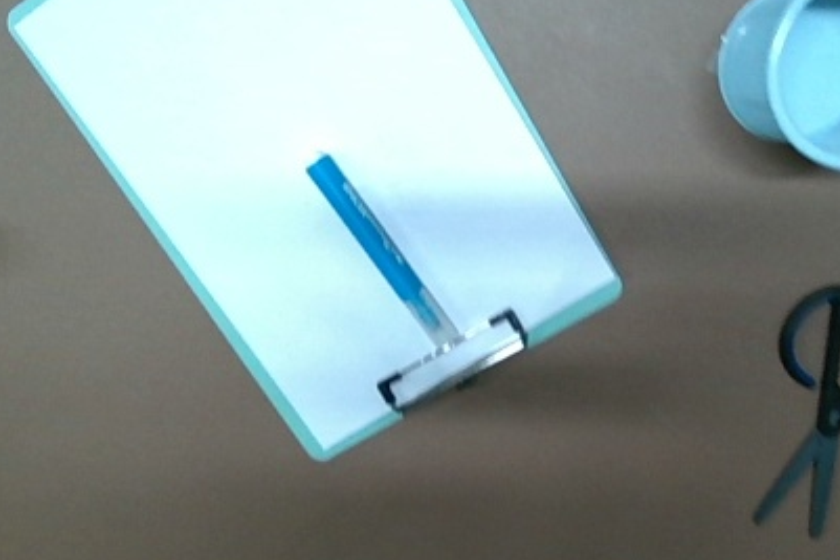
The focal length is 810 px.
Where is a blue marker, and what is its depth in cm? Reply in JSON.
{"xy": [332, 181], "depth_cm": 44.9}
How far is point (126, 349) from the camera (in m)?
0.499
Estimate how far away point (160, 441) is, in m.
0.517
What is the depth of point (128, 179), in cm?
46.6
